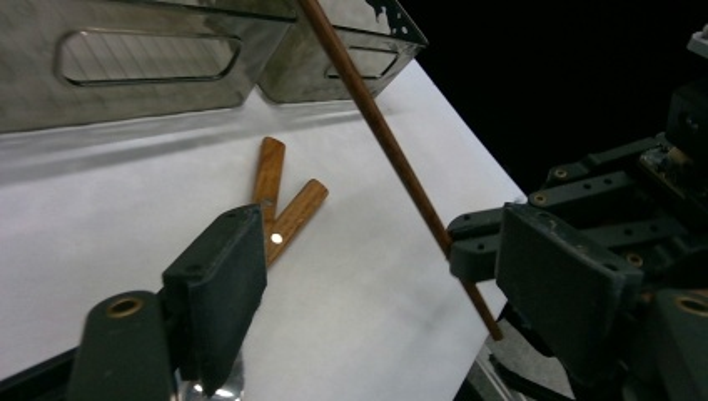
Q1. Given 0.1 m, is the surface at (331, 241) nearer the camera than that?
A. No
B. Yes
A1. A.

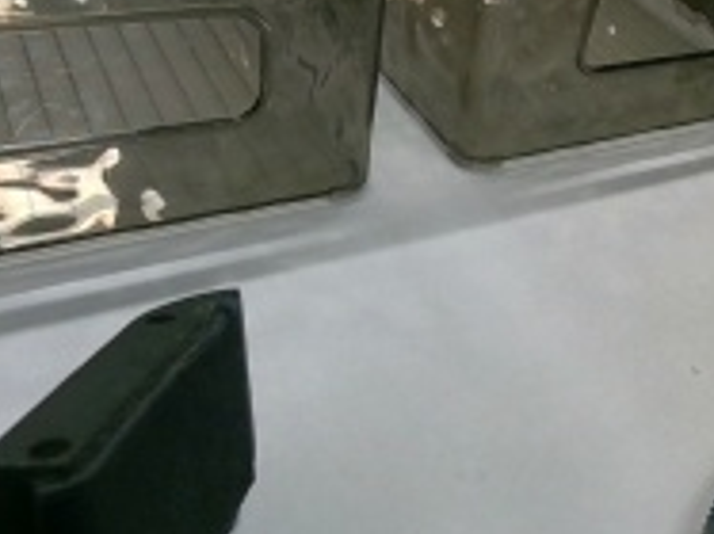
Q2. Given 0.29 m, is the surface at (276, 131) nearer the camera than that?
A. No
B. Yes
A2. B.

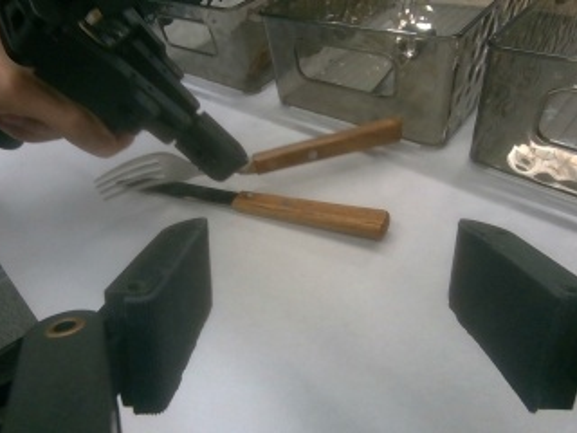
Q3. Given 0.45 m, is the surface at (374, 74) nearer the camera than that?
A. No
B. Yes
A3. B.

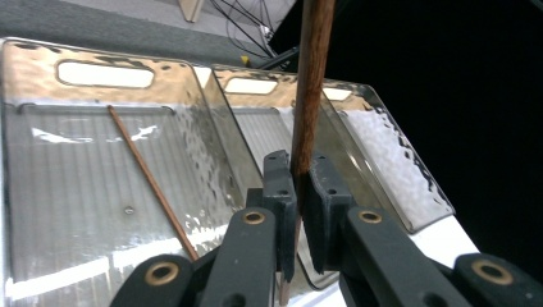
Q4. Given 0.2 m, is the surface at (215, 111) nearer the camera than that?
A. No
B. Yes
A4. A.

